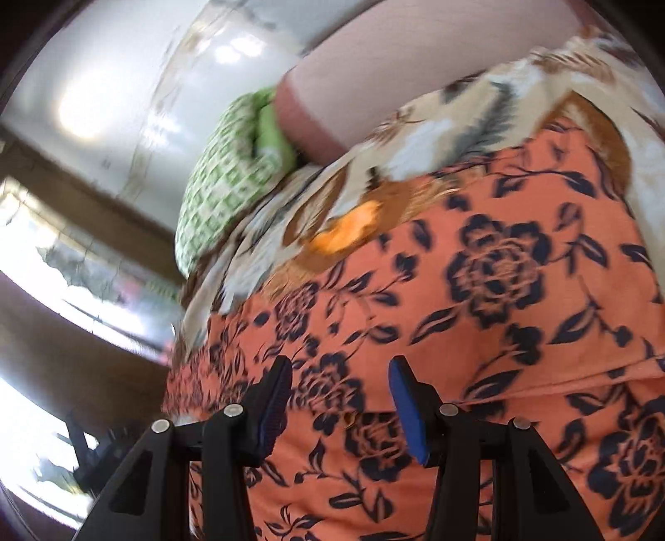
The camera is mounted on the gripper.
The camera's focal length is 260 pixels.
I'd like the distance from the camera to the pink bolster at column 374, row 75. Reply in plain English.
From where the picture was taken, the pink bolster at column 374, row 75 is about 31.6 cm away.

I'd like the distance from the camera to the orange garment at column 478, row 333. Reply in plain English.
From where the picture was taken, the orange garment at column 478, row 333 is about 12.4 cm away.

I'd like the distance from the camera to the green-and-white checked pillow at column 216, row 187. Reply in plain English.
From where the picture was taken, the green-and-white checked pillow at column 216, row 187 is about 47.7 cm away.

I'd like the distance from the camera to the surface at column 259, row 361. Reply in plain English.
From where the picture was taken, the surface at column 259, row 361 is about 26.2 cm away.

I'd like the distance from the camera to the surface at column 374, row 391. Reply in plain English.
From where the picture was taken, the surface at column 374, row 391 is about 15.5 cm away.

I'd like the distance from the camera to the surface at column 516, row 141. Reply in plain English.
From where the picture was taken, the surface at column 516, row 141 is about 16.0 cm away.

